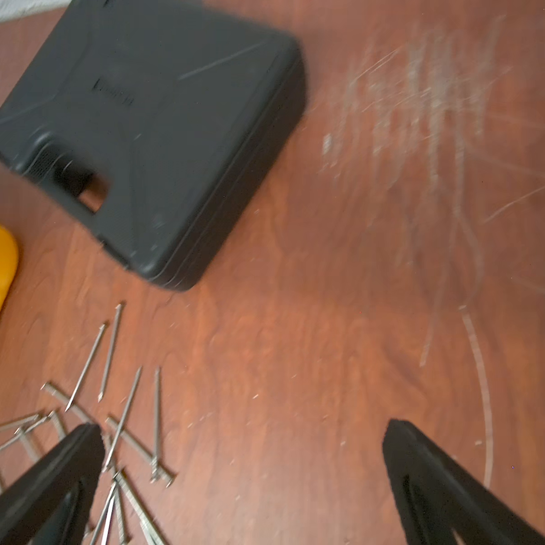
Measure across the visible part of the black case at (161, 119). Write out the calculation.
Real span: about 21.8 cm
Edges: (44, 42), (258, 184)
Apparent span = sqrt((258 - 44)^2 + (184 - 42)^2) = 257 px
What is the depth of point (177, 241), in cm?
19.9
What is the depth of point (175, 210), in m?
0.199
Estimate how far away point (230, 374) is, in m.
0.229
